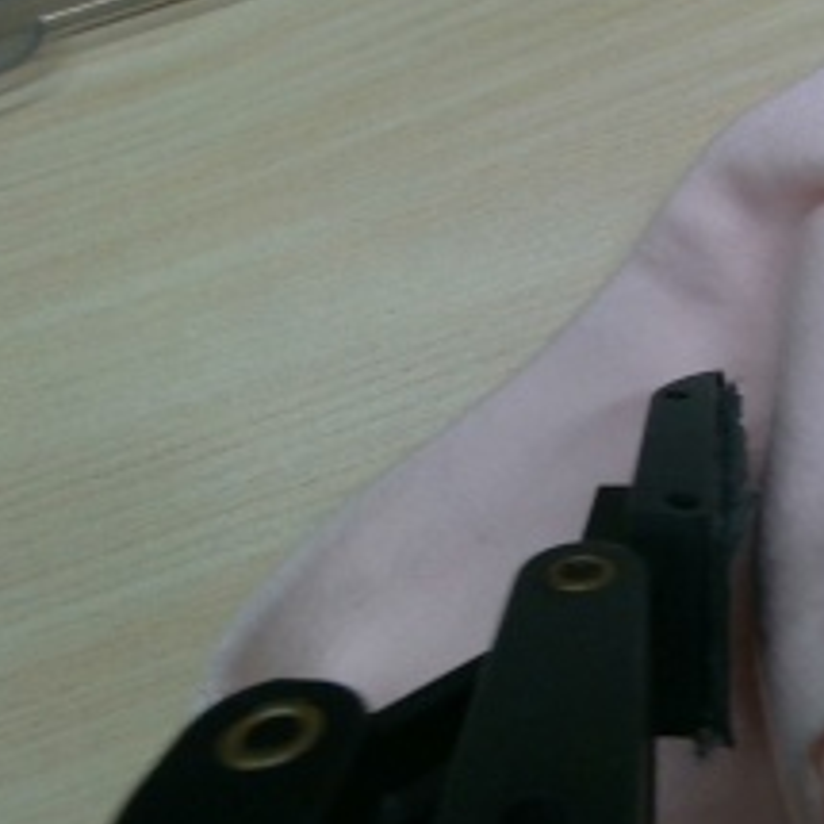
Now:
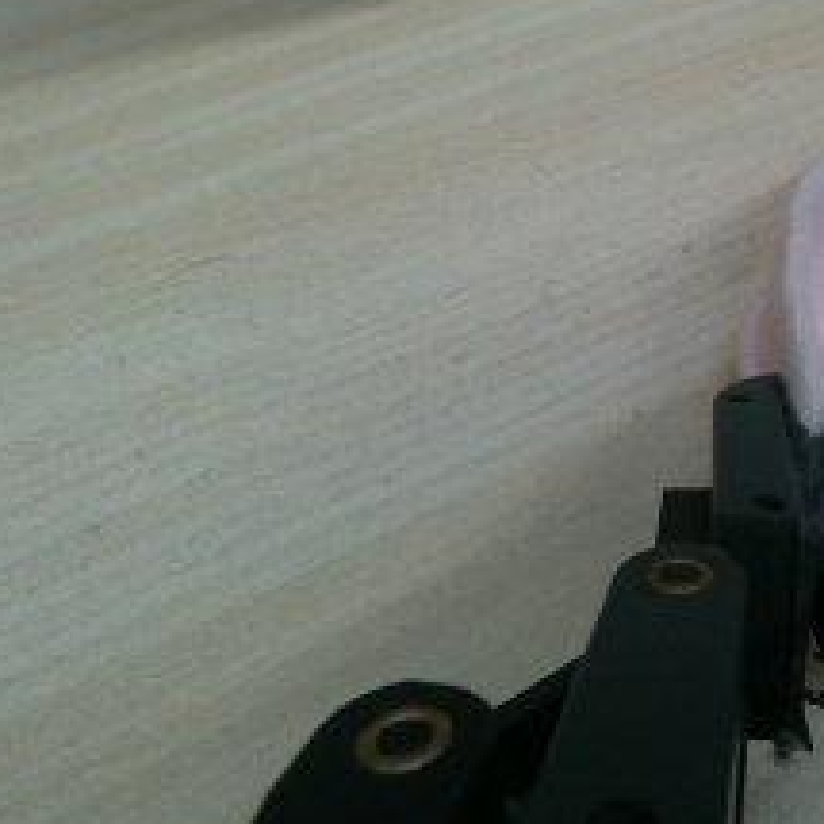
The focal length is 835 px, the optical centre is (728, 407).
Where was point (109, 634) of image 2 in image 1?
out of view
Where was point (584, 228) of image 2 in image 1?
out of view
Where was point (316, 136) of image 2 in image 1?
out of view
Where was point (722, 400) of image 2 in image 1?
on the gripper
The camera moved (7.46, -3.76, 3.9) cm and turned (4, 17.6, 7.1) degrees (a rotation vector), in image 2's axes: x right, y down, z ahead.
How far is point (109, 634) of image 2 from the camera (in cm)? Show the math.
Match in image 1: out of view, so can't triangulate
Estimated depth ≈ 9.4 cm
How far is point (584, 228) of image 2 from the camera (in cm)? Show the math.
Match in image 1: out of view, so can't triangulate
Estimated depth ≈ 12.9 cm
